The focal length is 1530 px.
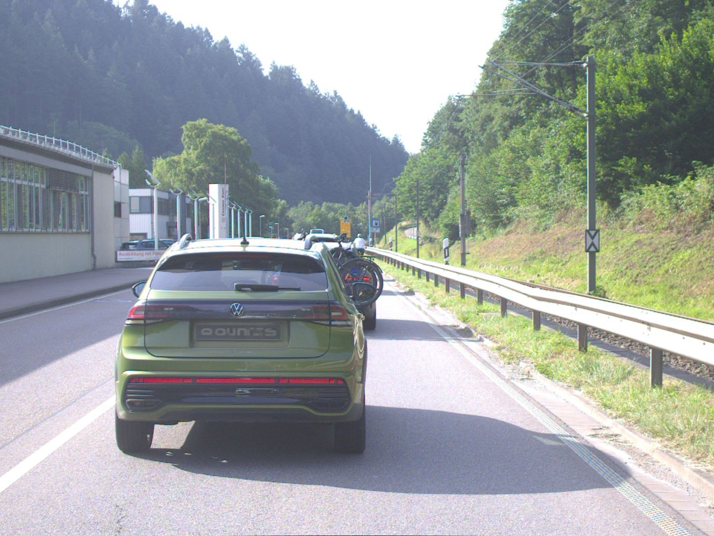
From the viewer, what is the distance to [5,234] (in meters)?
41.8

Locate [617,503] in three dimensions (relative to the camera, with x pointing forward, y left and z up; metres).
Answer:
(8.87, -1.51, -1.35)

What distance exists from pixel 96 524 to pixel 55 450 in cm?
265

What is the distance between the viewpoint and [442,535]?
8012 mm

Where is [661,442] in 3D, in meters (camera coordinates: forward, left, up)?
(11.06, -2.20, -1.25)

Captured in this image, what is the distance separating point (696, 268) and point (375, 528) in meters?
45.3

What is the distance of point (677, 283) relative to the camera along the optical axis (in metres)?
50.8

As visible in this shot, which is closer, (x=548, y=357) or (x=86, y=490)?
(x=86, y=490)

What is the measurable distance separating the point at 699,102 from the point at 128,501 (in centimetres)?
6596

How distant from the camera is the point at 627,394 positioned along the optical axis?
13.8 meters

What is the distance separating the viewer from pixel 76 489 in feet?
30.7

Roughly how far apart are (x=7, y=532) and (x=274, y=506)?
5.49 feet

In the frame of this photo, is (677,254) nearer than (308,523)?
No

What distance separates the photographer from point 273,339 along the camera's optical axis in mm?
9634

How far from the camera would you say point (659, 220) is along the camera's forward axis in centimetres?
6766

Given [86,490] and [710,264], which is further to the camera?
[710,264]

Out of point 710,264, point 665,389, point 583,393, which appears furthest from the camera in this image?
point 710,264

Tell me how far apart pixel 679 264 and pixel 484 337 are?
31732 millimetres

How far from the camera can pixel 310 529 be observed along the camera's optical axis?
8.18 meters

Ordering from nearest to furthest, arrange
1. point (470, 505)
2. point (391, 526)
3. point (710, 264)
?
point (391, 526) → point (470, 505) → point (710, 264)

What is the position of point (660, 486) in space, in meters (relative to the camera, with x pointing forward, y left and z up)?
(9.61, -1.90, -1.36)

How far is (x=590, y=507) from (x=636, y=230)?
6154 centimetres

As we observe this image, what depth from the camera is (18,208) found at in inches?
1728
